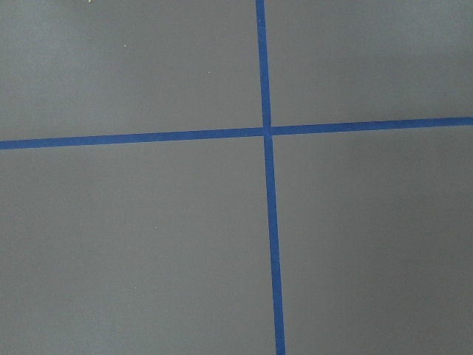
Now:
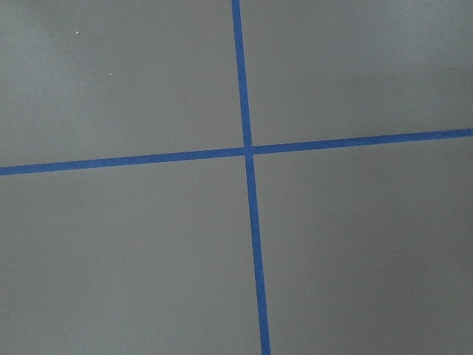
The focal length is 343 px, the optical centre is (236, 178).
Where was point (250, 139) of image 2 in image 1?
[269, 119]
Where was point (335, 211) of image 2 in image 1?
[356, 197]
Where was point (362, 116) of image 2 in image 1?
[388, 98]
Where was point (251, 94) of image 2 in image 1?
[272, 71]
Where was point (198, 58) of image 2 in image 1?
[217, 31]
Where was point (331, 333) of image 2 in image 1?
[348, 323]
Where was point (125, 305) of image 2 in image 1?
[135, 287]
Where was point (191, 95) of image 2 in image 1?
[209, 71]
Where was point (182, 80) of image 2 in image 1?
[200, 55]
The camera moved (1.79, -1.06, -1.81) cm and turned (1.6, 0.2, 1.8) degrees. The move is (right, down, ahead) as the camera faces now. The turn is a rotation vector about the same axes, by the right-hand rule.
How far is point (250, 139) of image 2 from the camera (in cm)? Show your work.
In image 1: (269, 119)
Lens distortion: small
Corrected for the turn = (269, 119) rotated by (-1.6, -0.2, -1.8) degrees = (266, 128)
Shift in x = 266 - 250 = 16 px
Pixels from centre = 266 - 236 = 30 px
Depth = (focal length · move right - pixels from centre · move ahead) / shift = (343 · 1.79 - 30 · (-1.81)) / 16 = (613.97 - (-54.3)) / 16 = 668.27 / 16 = 41.8 cm
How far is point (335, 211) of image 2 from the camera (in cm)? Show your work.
In image 1: (356, 197)
Lens distortion: small
Corrected for the turn = (356, 197) rotated by (-1.6, -0.2, -1.8) degrees = (356, 203)
Shift in x = 356 - 335 = 21 px
Pixels from centre = 356 - 236 = 120 px
Depth = (focal length · move right - pixels from centre · move ahead) / shift = (343 · 1.79 - 120 · (-1.81)) / 21 = (613.97 - (-217.2)) / 21 = 831.17 / 21 = 39.6 cm
